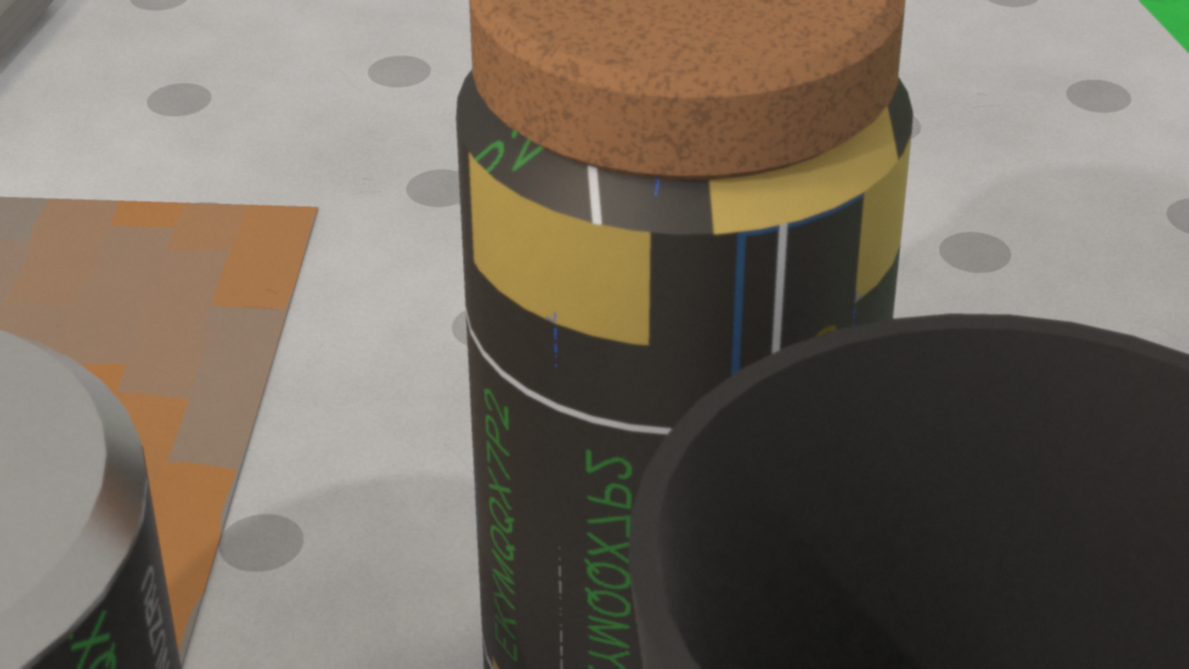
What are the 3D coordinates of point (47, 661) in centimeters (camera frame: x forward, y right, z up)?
(22.5, -5.8, -3.5)

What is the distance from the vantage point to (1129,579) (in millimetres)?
267

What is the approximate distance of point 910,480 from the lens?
0.267 metres

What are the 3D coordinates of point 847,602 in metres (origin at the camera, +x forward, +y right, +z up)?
(0.274, 0.033, -0.035)

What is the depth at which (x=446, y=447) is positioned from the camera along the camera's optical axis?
414 mm

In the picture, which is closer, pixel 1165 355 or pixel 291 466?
pixel 1165 355

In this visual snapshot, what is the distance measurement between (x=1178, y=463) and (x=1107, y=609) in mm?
25

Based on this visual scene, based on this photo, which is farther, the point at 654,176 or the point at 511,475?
the point at 511,475

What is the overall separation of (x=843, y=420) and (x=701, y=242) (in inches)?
1.10

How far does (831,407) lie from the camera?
0.258 meters

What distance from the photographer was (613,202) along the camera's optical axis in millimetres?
264

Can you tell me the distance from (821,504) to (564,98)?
0.059 m

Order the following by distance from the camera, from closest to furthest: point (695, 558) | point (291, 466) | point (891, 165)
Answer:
point (695, 558)
point (891, 165)
point (291, 466)

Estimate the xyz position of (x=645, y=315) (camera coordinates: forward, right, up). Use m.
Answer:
(0.270, 0.006, 0.002)

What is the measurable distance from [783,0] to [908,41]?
279 mm

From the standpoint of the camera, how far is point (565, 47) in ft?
0.848

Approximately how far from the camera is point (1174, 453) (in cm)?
25.5

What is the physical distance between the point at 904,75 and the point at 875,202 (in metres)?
0.261

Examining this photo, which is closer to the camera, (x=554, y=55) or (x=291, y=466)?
(x=554, y=55)

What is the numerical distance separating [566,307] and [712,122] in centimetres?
3.4

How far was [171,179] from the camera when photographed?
49.0 centimetres

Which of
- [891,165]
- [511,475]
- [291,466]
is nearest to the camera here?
[891,165]

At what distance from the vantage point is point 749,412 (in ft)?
0.817
